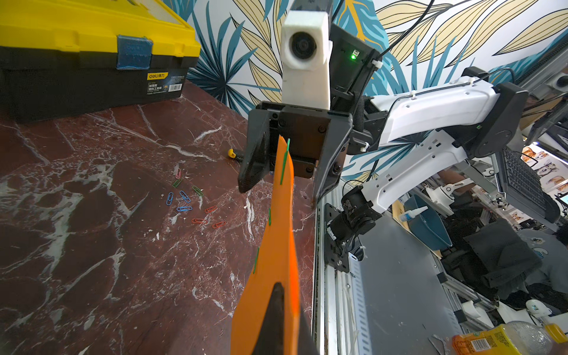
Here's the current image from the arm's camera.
Is the green paperclip at (284, 163) nearer the camera than the spot at (327, 92) is? Answer: Yes
Is the spot at (485, 104) nearer the camera than the spot at (231, 27) is? Answer: Yes
Is the spot at (251, 243) nearer the camera than the spot at (453, 21) is? Answer: Yes
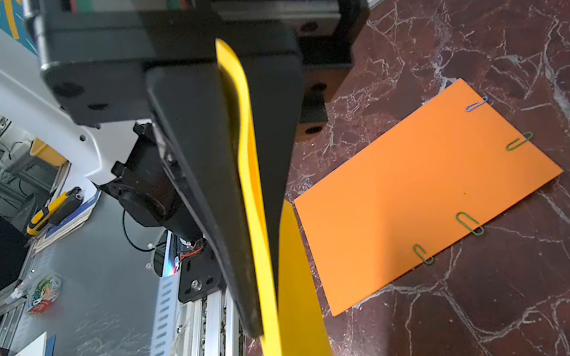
Is the spot at (238, 199) nearer the camera than the spot at (437, 23) is? Answer: Yes
Is the spot at (538, 261) nearer the camera than the orange sheet at (417, 191) is? Answer: Yes
Is the spot at (158, 310) nearer the camera than the spot at (448, 335) is? Answer: No
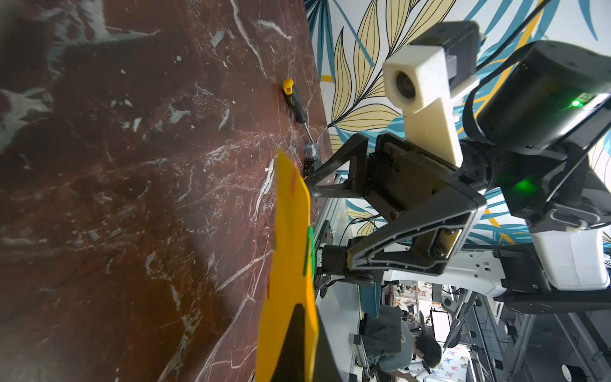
Is the screwdriver at (295, 100) nearer the camera than the spot at (359, 360) is? Answer: Yes
Is the spot at (541, 120) nearer the camera than the spot at (384, 126) is? Answer: Yes
Is the spot at (540, 127) nearer the camera than the spot at (472, 270) is? Answer: Yes
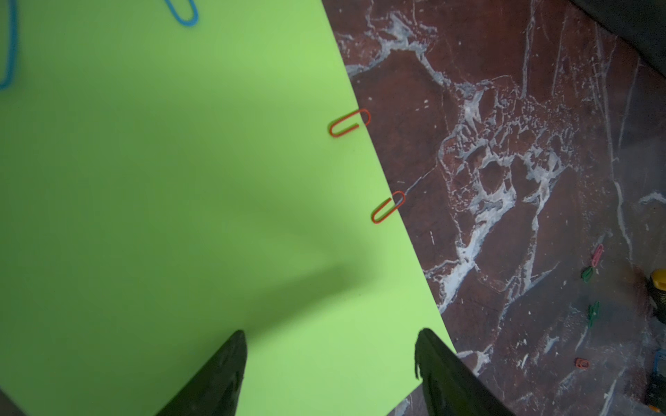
Is the spot at (315, 305) nearer the camera than the lime green sheet at (180, 180) is? Answer: No
Is the spot at (178, 240) nearer the camera than the spot at (522, 381) is? Answer: Yes
Is the spot at (225, 252) nearer the camera than the spot at (396, 382) is? Answer: Yes
